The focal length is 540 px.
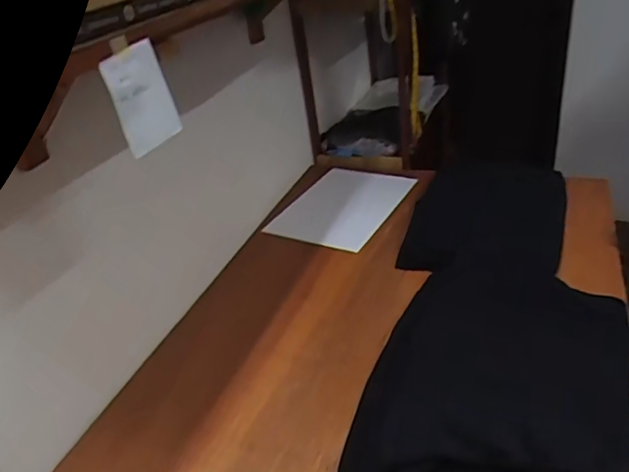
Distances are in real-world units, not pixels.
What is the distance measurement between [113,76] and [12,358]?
2.248ft

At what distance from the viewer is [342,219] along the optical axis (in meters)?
1.725

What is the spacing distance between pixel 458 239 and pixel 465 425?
2.257 ft

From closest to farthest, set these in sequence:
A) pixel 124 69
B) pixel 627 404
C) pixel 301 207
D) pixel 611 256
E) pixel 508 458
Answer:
pixel 124 69 < pixel 508 458 < pixel 627 404 < pixel 611 256 < pixel 301 207

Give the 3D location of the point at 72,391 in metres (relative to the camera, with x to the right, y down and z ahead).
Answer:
(-0.453, 0.292, 1.005)

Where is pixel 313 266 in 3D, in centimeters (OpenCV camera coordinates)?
(-0.2, 6.9, 121.3)

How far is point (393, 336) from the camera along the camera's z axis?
98.2 cm

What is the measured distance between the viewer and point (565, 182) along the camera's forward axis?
1.503 m

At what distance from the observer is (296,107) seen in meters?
1.750

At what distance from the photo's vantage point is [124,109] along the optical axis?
1.827 ft

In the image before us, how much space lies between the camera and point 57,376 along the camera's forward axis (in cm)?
99.2

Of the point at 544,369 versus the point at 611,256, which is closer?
the point at 544,369

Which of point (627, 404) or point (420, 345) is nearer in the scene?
point (627, 404)

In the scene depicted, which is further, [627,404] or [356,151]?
[356,151]

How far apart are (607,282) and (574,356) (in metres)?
0.462

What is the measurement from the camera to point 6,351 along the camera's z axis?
38.60 inches

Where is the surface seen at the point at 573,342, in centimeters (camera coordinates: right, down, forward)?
(43.8, 18.1, 90.7)

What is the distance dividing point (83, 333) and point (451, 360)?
0.694 meters

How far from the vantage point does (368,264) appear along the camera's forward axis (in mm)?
1246

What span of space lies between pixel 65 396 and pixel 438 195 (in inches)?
40.33

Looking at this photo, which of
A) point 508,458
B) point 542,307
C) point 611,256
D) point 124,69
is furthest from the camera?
point 611,256

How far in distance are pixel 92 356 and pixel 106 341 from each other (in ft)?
0.166

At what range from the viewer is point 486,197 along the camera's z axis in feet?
5.371
